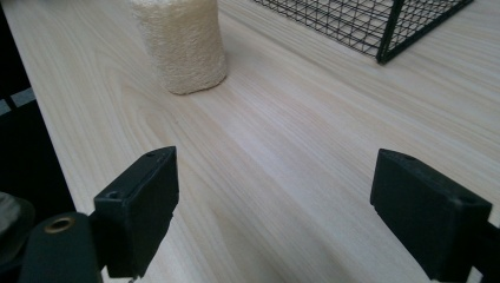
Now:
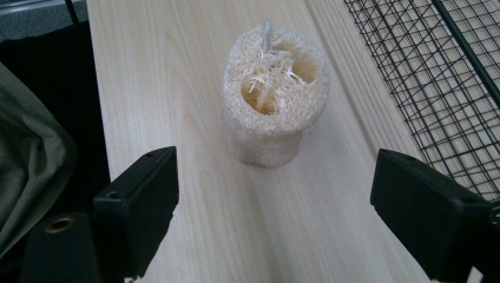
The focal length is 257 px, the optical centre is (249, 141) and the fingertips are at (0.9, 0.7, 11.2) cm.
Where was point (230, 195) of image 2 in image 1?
[179, 121]
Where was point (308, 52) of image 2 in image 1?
out of view
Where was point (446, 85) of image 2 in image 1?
out of view
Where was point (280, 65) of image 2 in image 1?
out of view
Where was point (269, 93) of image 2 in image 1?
out of view
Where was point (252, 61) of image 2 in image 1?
out of view
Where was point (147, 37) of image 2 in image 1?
[78, 56]
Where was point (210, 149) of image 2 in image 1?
[151, 99]
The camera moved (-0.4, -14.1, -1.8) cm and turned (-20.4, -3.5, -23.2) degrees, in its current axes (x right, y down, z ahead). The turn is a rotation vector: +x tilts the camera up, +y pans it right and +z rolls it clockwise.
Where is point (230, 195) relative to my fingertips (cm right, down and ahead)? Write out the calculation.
Same point in image 1: (179, 121)
Lens distortion: small
Corrected for the turn = (179, 121) rotated by (20.4, 3.5, 23.2) degrees = (223, -1)
Shift in y = -1 - 195 = -196 px
Pixels from centre = -1 - 141 = -142 px
Depth = (focal length * move down - pixels from centre * move ahead) / shift = (257 * (-14.1) - (-142) * (-1.8)) / (-196) = (-3623.7 - 255.6) / (-196) = -3879.3 / (-196) = 19.8 cm
Right of the camera = (x - centre x) * depth / focal length = (230 - 249) * 19.8 / 257 = -1.5 cm
Down from the camera = (y - centre y) * depth / focal length = (195 - 141) * 19.8 / 257 = 4.2 cm
From the fingertips = (right, down, depth) - fingertips = (-1.5, 4.2, 19.8) - (0.9, 0.7, 11.2) = (-2.4, 3.5, 8.6) cm
Between the fingers? no
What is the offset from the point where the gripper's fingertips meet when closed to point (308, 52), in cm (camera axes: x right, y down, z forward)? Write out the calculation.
Same point in image 1: out of view, so can't triangulate
Estimated depth: about 13.9 cm
Right of the camera = (x - centre x) * depth / focal length = (308 - 249) * 13.9 / 257 = 3.2 cm
Down from the camera = (y - centre y) * depth / focal length = (52 - 141) * 13.9 / 257 = -4.8 cm
From the fingertips = (right, down, depth) - fingertips = (3.2, -4.8, 13.9) - (0.9, 0.7, 11.2) = (2.3, -5.5, 2.7) cm
Between the fingers? no
